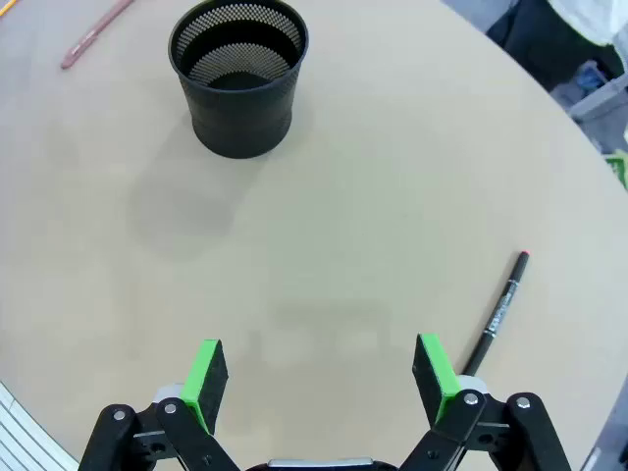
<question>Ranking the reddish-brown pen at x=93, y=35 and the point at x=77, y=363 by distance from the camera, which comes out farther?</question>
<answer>the reddish-brown pen at x=93, y=35</answer>
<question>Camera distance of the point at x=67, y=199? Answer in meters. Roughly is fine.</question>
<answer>0.24 m</answer>
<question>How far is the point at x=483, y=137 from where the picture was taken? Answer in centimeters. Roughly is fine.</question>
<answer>31 cm</answer>
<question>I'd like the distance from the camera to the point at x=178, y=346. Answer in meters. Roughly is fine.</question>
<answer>0.24 m</answer>
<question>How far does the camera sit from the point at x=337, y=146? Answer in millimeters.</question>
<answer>285 mm</answer>
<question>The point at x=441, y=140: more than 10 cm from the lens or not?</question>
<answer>yes</answer>
